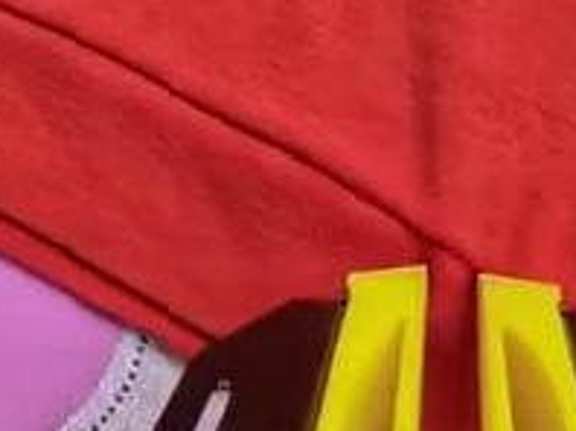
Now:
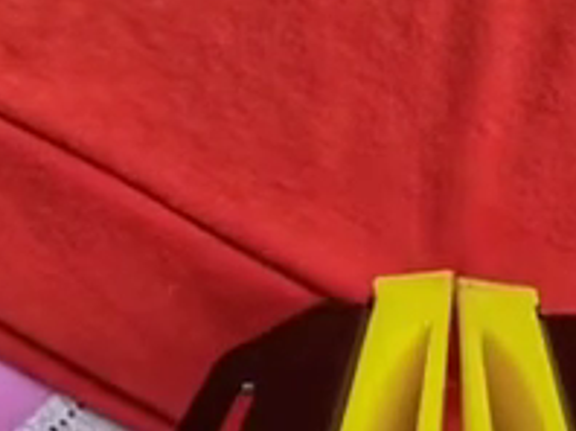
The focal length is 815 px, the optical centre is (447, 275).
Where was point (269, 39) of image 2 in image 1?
[250, 89]
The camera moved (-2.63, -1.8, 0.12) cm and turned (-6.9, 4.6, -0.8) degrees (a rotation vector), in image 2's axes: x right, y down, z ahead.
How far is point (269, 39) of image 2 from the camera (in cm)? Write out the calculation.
Same point in image 1: (250, 89)
Lens distortion: too large to triangulate
Depth by eye ≈ 22.4 cm
